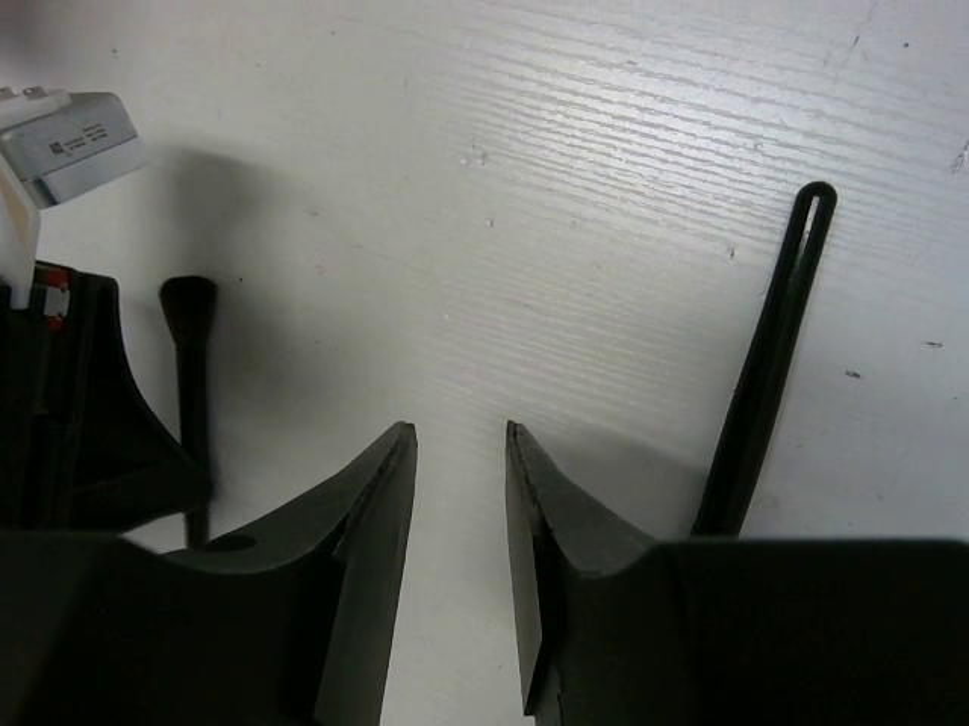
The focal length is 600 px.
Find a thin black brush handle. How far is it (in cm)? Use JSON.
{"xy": [748, 427], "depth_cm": 18.6}
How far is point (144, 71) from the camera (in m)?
0.261
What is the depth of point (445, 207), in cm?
21.9
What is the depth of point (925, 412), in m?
0.174
